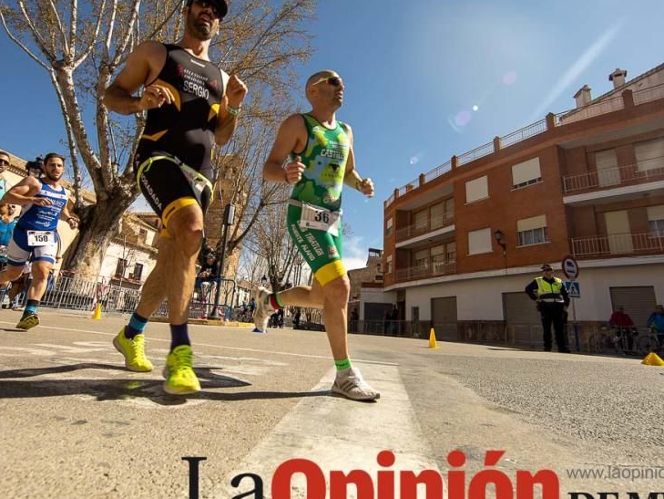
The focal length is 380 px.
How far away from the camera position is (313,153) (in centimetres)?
244

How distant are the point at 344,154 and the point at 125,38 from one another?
11.1 metres

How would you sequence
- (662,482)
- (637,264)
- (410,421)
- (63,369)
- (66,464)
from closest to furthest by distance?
(66,464)
(662,482)
(410,421)
(63,369)
(637,264)

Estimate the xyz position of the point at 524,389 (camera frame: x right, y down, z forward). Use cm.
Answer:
(113, 81, 228)

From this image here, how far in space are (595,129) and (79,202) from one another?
2252cm

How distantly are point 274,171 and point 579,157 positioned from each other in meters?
21.9

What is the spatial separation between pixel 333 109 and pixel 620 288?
19.6 m

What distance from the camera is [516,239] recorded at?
2053cm

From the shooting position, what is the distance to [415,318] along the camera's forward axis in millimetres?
26939

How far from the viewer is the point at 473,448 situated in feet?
3.43

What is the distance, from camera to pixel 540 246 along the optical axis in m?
19.3

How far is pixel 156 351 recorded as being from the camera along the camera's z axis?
2.78 meters

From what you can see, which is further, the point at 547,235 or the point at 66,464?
the point at 547,235

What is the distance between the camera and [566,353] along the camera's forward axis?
27.4 feet

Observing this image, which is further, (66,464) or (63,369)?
(63,369)

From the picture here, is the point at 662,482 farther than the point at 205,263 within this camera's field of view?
No

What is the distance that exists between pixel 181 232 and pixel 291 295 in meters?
1.08

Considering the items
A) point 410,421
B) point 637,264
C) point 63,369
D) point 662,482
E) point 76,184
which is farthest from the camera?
point 637,264

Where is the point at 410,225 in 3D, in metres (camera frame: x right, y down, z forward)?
(6.22, -1.94, 30.19)

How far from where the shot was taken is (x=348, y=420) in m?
1.26

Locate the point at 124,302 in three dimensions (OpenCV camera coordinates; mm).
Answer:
(-7593, 1905, 13912)

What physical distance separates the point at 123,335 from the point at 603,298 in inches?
801

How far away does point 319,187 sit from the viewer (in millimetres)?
2401
